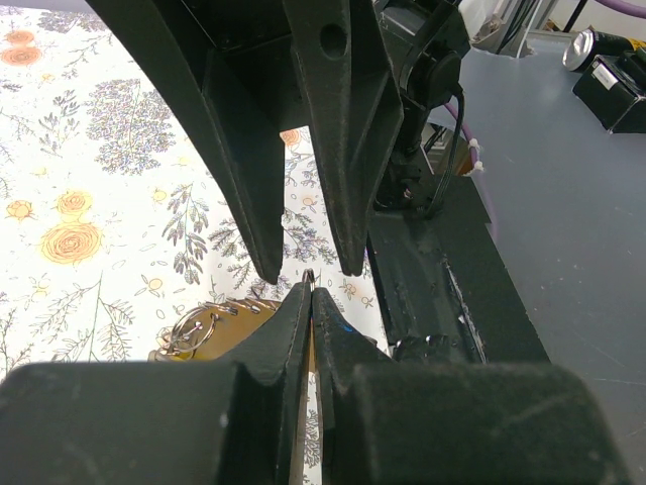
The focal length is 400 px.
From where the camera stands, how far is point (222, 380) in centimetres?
3.3

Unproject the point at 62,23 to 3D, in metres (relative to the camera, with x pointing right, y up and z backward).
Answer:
(-0.313, 0.274, -0.483)

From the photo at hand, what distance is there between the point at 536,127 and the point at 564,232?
17.7 centimetres

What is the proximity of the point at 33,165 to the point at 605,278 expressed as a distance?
52.2 centimetres

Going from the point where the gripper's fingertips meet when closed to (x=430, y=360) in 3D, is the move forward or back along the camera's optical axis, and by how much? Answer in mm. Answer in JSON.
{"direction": "forward", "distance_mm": 139}

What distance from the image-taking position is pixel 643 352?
0.317m

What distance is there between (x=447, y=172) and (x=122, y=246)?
0.270 metres

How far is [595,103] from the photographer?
1.746 feet

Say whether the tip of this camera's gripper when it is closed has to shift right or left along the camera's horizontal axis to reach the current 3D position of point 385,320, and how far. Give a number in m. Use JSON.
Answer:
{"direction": "right", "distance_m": 0.055}

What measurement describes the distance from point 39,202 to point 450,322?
1.129 feet

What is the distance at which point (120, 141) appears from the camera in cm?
37.4

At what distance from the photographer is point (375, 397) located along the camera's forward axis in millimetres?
32

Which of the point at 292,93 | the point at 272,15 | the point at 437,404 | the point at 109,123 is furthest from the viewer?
the point at 109,123

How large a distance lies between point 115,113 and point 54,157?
0.256 feet

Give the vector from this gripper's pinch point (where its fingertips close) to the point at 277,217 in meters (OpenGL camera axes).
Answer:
(-0.015, 0.030, -0.022)

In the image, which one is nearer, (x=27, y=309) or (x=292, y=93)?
(x=292, y=93)

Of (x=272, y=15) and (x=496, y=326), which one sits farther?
(x=496, y=326)

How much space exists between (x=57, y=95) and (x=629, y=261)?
1.948 feet

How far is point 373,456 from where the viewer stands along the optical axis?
0.029 m

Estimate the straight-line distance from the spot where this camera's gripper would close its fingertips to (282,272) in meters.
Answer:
0.166

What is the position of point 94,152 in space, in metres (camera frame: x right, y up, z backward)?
(-0.203, 0.087, -0.362)

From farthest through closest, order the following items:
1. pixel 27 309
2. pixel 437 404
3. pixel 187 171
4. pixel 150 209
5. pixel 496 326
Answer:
pixel 187 171 > pixel 150 209 > pixel 496 326 > pixel 27 309 > pixel 437 404

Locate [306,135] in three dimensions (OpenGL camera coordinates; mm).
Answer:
(-9, 117, -419)

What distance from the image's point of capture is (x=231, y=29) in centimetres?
13.9

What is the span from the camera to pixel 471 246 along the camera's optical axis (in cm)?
35.9

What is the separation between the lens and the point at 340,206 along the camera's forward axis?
13.6 cm
